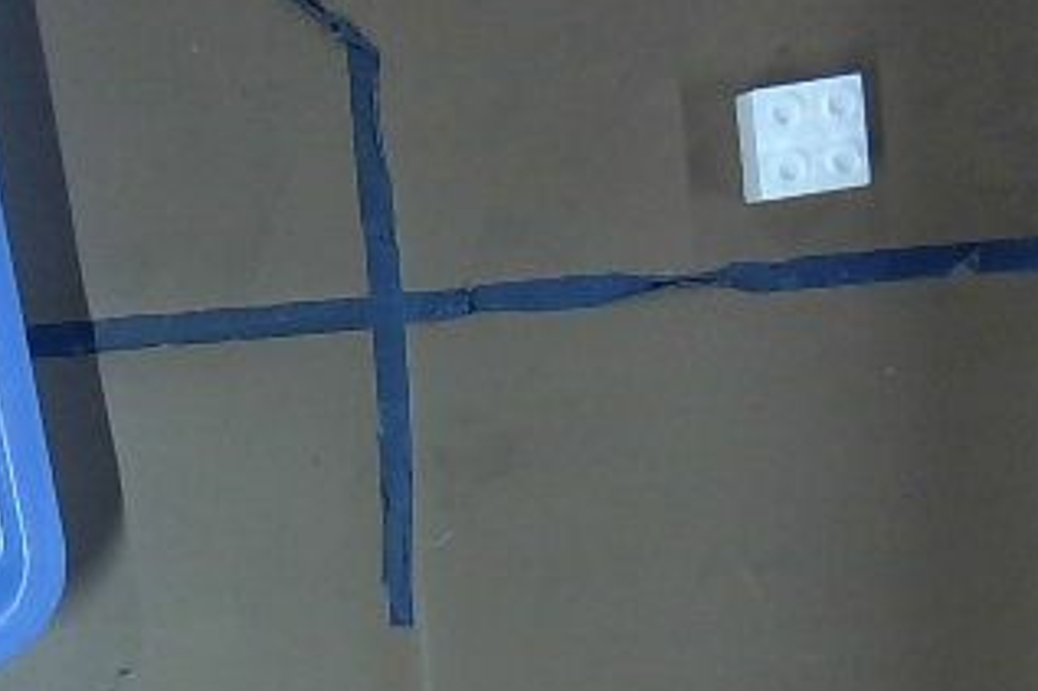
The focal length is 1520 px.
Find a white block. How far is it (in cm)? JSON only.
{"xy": [803, 126], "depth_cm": 43.9}
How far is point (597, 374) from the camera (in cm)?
47.5
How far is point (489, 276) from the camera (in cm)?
46.9
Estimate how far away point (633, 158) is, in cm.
46.1
